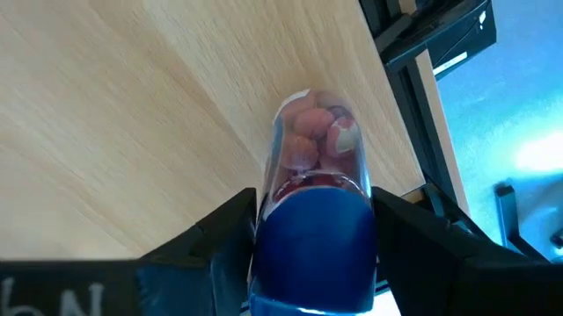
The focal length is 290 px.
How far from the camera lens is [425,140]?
190 millimetres

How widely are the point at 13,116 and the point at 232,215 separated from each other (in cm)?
13.7

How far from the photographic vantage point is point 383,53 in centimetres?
15.7

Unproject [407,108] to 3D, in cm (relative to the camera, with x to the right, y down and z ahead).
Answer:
(7.9, -3.1, 17.7)

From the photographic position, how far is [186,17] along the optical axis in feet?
0.409

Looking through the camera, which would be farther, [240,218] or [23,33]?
[23,33]

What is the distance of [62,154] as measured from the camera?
15.1cm

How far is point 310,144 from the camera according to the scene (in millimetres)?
102

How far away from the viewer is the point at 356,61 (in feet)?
0.468

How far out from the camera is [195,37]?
5.09 inches

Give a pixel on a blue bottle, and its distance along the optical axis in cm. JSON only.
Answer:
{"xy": [313, 237], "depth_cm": 7.9}

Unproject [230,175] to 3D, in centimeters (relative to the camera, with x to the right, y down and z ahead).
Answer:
(-3.0, 1.1, 17.2)

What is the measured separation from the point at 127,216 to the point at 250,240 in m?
0.120

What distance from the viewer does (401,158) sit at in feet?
0.571

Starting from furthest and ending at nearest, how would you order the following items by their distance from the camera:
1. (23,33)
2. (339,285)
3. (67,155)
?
(67,155) → (23,33) → (339,285)

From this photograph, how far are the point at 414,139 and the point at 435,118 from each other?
1.9 centimetres

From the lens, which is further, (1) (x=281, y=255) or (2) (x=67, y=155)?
(2) (x=67, y=155)

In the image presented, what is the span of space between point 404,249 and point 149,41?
131 millimetres
